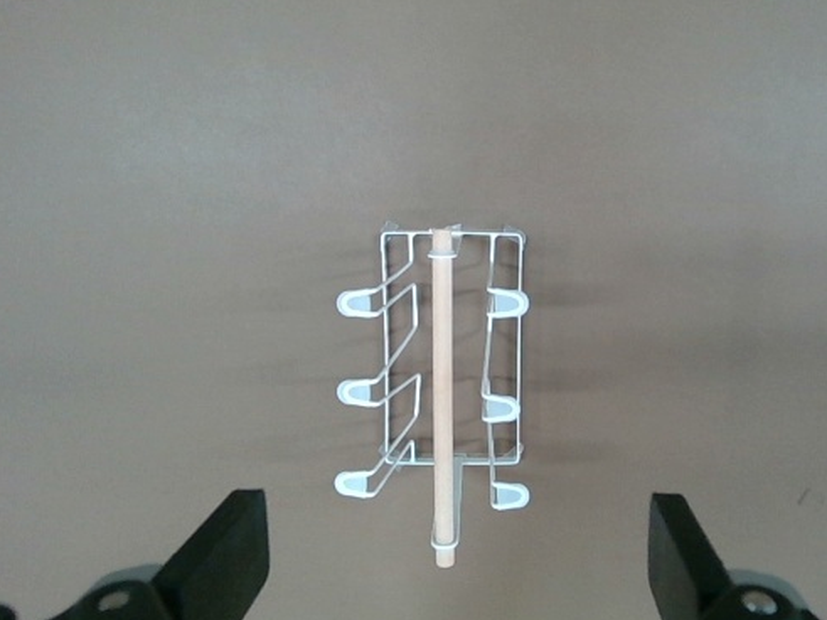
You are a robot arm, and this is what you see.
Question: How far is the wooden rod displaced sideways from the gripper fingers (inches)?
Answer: left by 1.1 inches

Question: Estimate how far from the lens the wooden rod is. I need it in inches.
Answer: roughly 17.6 inches

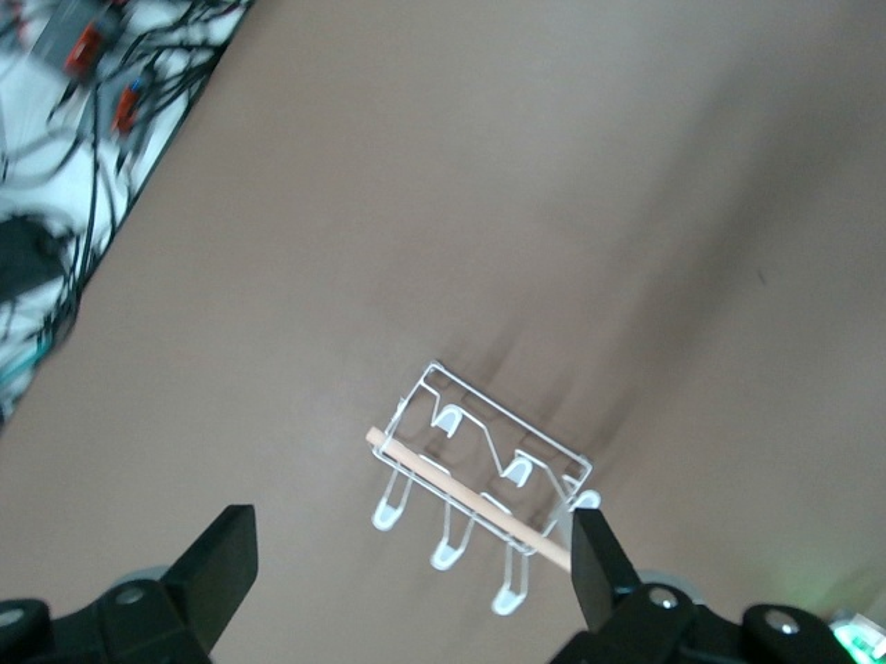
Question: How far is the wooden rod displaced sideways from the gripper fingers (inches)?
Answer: left by 1.4 inches

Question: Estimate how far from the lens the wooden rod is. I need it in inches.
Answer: roughly 18.6 inches

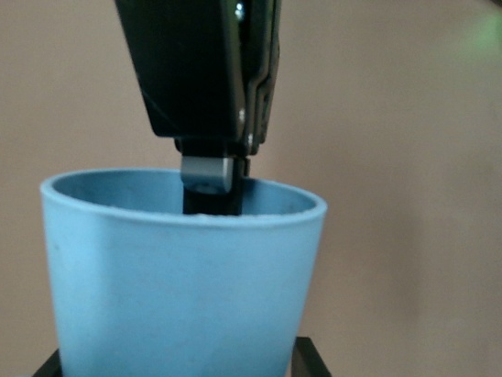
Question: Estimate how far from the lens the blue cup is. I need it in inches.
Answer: roughly 3.6 inches

